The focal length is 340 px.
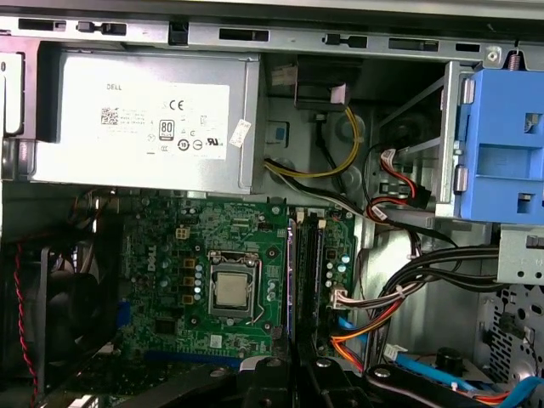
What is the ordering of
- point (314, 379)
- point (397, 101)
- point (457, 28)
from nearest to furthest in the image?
point (314, 379) < point (457, 28) < point (397, 101)

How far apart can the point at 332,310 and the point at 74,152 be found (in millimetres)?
256

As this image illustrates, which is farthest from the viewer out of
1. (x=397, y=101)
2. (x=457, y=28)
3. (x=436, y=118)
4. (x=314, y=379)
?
(x=397, y=101)

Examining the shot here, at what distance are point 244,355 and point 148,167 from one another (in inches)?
9.02

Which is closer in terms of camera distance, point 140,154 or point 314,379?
point 314,379

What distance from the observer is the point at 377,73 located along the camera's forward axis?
22.3 cm

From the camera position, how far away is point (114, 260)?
28.7cm

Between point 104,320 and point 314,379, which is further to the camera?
point 104,320

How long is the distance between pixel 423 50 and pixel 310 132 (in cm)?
16.7

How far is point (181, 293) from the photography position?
1.121ft

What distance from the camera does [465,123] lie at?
0.605ft

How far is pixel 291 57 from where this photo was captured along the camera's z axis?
0.639ft

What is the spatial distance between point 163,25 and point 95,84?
0.053m

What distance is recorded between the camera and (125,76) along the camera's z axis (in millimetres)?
193

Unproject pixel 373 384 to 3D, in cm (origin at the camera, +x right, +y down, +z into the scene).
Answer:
(2.9, 4.9, 9.4)

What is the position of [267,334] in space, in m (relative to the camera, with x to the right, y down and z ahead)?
(-0.004, 0.127, 0.340)

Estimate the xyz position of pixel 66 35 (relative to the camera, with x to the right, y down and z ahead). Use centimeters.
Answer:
(-11.3, -9.6, 18.4)

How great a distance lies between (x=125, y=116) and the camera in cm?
19.4

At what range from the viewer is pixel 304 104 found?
19.2 cm

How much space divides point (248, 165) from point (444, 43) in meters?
0.124

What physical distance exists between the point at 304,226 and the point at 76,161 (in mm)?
204

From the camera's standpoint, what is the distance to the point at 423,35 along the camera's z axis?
17.9 cm

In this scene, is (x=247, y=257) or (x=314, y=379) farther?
(x=247, y=257)
